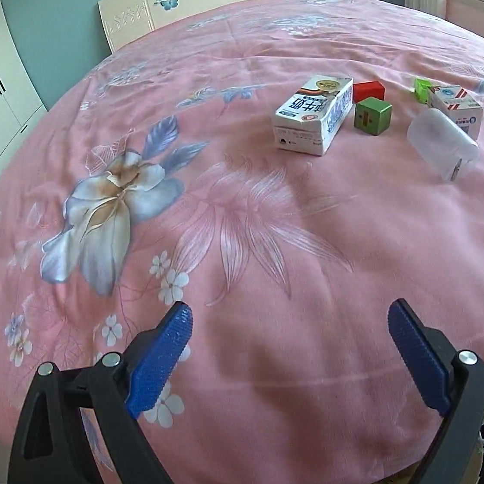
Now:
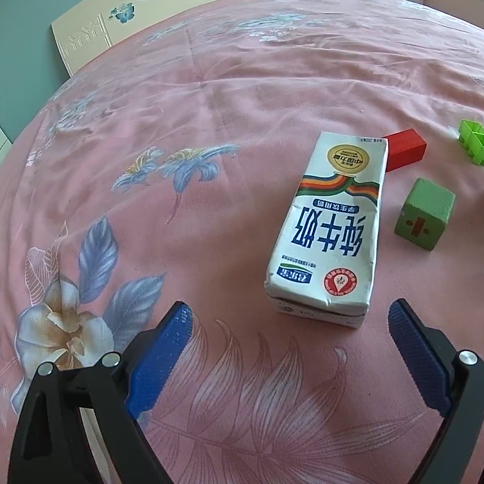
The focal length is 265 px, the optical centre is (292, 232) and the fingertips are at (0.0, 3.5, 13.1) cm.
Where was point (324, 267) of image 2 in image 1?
[302, 114]
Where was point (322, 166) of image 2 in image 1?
[311, 86]
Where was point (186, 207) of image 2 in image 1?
[229, 111]
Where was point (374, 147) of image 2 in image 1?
[344, 81]
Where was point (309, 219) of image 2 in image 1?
[300, 102]
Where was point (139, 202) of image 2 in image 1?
[198, 108]
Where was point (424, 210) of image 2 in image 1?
[367, 106]
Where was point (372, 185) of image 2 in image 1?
[336, 92]
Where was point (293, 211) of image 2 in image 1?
[291, 98]
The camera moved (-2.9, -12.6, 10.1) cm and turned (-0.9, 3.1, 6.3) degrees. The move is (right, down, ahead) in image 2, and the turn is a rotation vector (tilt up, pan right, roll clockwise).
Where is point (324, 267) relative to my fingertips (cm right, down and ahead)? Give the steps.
In image 1: (302, 114)
Lens distortion: too large to triangulate
Depth ≈ 12.0 cm
Right of the camera = (x − centre x) × depth / focal length = (324 − 292) × 12.0 / 265 = 1.4 cm
Down from the camera = (y − centre y) × depth / focal length = (267 − 232) × 12.0 / 265 = 1.6 cm
From the fingertips = (right, down, depth) − fingertips = (1.4, 1.6, 12.0) − (0.0, 3.5, 13.1) = (1.4, -1.9, -1.1) cm
Would closing now pinch that exact spot? no
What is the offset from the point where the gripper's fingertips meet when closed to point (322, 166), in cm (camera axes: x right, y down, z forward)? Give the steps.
In image 1: (311, 86)
Lens distortion: too large to triangulate
Depth ≈ 15.8 cm
Right of the camera = (x − centre x) × depth / focal length = (322 − 292) × 15.8 / 265 = 1.8 cm
Down from the camera = (y − centre y) × depth / focal length = (166 − 232) × 15.8 / 265 = -3.9 cm
From the fingertips = (right, down, depth) − fingertips = (1.8, -3.9, 15.8) − (0.0, 3.5, 13.1) = (1.8, -7.4, 2.7) cm
Would closing now pinch that exact spot? no
